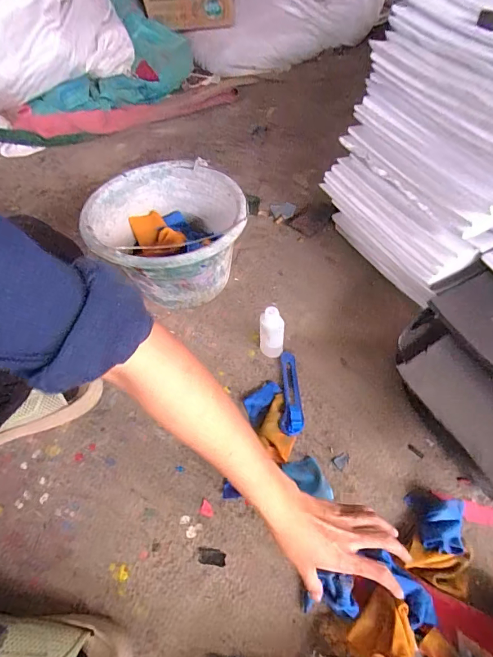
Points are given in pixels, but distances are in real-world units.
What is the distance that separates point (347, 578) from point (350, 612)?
0.102 ft

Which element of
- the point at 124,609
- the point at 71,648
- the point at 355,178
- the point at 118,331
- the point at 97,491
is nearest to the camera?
the point at 118,331

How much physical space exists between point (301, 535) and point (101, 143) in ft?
3.240

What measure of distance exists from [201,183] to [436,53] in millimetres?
386

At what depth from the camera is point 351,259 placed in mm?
710

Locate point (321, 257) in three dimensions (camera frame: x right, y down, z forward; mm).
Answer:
(149, -139, 729)

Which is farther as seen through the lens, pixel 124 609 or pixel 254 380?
pixel 254 380

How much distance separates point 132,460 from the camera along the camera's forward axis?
0.534 metres

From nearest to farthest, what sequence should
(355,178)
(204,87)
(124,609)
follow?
(124,609) < (355,178) < (204,87)

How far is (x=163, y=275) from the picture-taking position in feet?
1.882

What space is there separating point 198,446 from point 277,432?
241 mm

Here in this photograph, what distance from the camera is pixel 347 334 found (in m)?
0.622

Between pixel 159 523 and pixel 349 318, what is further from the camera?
pixel 349 318

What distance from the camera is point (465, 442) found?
415 mm

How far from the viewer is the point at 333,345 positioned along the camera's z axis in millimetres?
616

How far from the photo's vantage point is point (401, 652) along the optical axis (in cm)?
36.1

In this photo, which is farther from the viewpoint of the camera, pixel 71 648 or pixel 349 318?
pixel 349 318

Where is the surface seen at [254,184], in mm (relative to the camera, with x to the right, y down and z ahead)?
(22, -332, 880)

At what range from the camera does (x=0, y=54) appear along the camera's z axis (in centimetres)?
91.4

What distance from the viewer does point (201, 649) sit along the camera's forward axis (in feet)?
1.344

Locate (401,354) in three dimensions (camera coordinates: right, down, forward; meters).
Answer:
(0.209, 0.036, 0.494)

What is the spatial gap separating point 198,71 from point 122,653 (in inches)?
52.12

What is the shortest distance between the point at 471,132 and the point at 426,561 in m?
0.515
